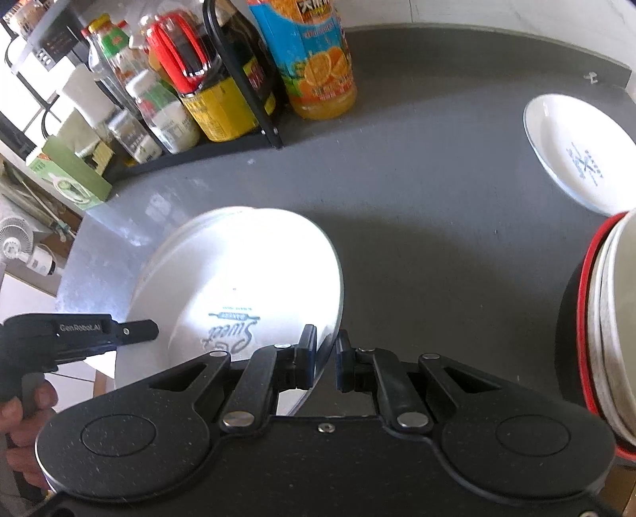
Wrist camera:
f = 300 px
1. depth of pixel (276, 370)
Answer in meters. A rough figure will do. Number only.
0.09
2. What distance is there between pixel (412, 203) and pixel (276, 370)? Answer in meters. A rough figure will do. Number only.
0.21
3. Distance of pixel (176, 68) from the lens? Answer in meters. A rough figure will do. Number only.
0.22
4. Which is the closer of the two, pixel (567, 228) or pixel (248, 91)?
pixel (567, 228)
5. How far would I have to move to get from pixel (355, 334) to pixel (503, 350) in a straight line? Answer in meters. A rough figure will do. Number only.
0.12
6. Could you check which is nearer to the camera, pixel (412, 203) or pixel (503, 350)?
pixel (503, 350)
